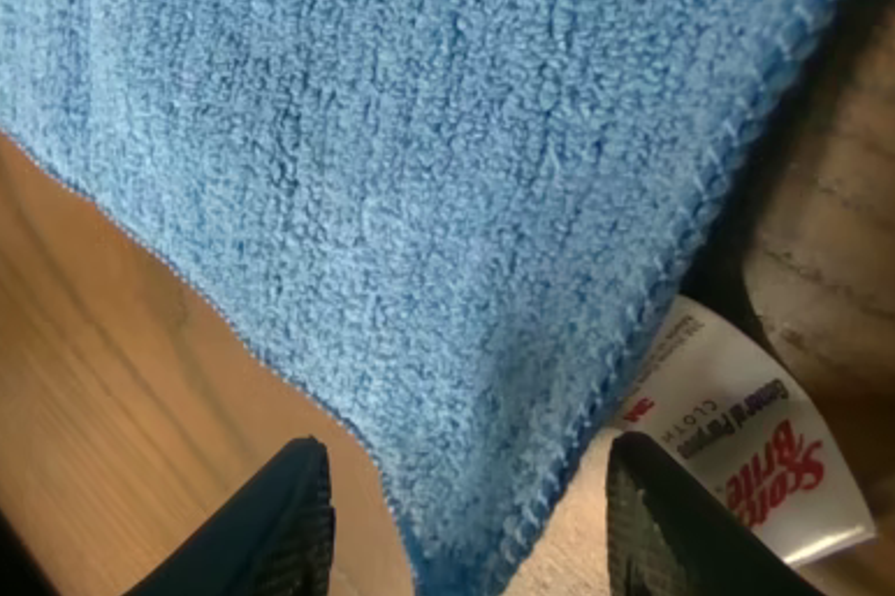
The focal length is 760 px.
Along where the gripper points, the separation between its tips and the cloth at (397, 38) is 4 cm.
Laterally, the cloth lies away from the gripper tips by 1 cm left.
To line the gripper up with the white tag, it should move 3 cm right and 1 cm up.
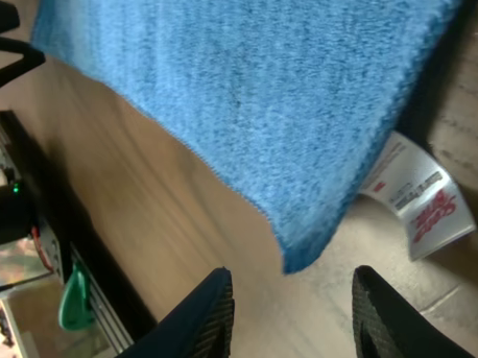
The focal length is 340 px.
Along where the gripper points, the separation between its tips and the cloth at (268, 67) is 6 cm.
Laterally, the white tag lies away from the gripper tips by 3 cm right.
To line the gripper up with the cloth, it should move 1 cm left and 5 cm up.
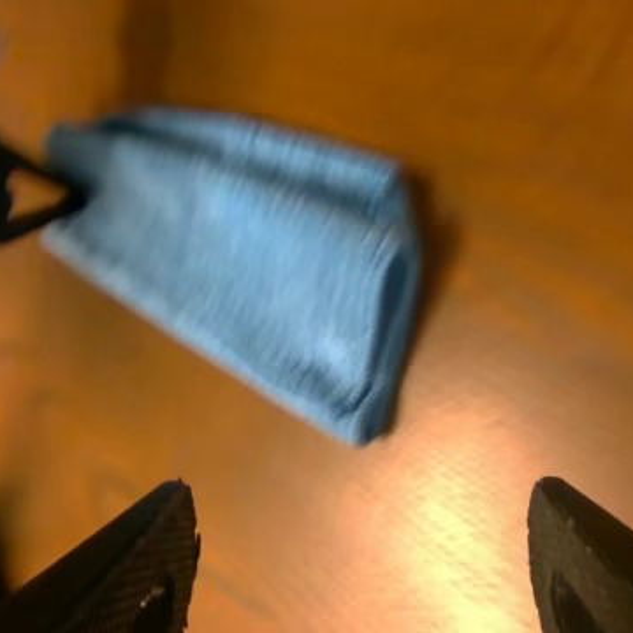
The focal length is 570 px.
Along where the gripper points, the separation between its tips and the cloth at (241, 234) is 21 cm.
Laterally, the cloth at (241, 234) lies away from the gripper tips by 6 cm left.
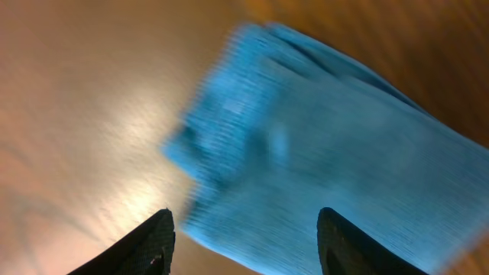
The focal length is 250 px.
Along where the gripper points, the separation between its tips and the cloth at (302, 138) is 7 cm.
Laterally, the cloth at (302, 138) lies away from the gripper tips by 4 cm right.
